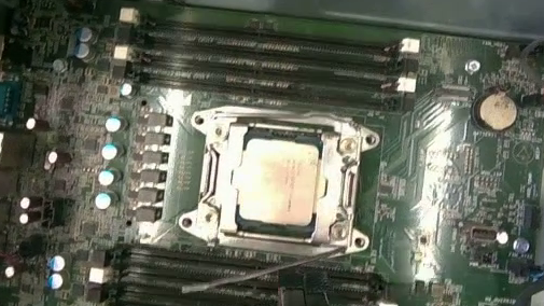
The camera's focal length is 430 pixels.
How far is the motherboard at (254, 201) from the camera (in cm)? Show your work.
Real span ≈ 28.7 cm
Opposite edges: (18, 186), (537, 220)
Apparent span = √((537 − 18)² + (220 − 186)²) = 520 px
Depth = focal length × real span / apparent span = 430 × 28.7 / 520 = 23.7 cm
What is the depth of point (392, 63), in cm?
23.0
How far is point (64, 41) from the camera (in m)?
0.241
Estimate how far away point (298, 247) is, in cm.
23.2
